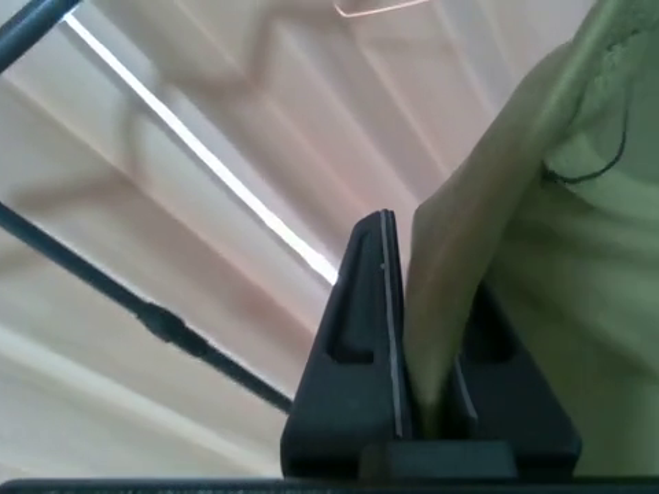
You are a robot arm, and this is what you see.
camera-to-point column 271, row 95 distance ... 63 cm.
far object point column 155, row 225 vs point column 341, row 28 ... Point column 155, row 225.
point column 48, row 464 behind point column 250, row 168 (depth) ... 23 cm.
distance camera to point column 177, row 419 ... 86 cm.
point-to-point distance point column 65, row 55–point column 155, row 225 ... 25 cm.
estimated 3D distance, point column 341, row 28 to point column 271, row 95 ... 13 cm.
